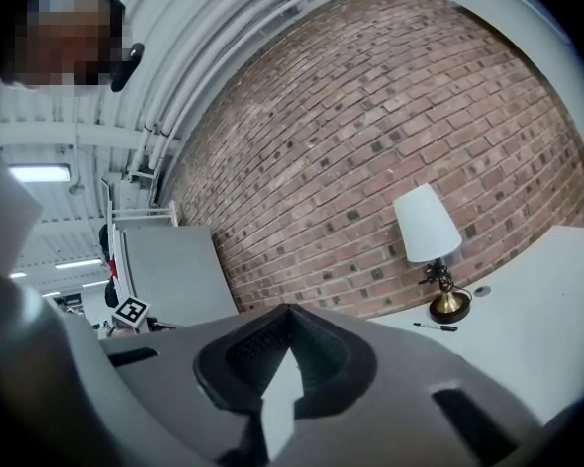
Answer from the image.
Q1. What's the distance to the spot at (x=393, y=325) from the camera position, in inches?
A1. around 15.9 in

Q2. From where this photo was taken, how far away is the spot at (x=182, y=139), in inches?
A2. around 49.2 in

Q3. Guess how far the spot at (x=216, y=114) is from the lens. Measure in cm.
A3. around 90.8 cm

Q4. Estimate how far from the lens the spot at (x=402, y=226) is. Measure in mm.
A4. around 352 mm

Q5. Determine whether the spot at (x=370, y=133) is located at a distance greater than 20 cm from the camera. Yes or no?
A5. yes

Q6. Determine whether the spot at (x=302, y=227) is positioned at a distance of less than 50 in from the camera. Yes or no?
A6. yes

